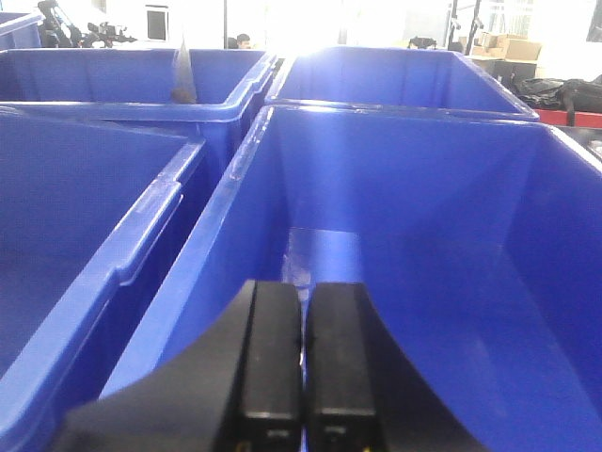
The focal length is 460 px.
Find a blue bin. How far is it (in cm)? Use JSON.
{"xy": [341, 77], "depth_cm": 96.4}
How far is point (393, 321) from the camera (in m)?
0.486
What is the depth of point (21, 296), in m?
0.493
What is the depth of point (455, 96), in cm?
88.9
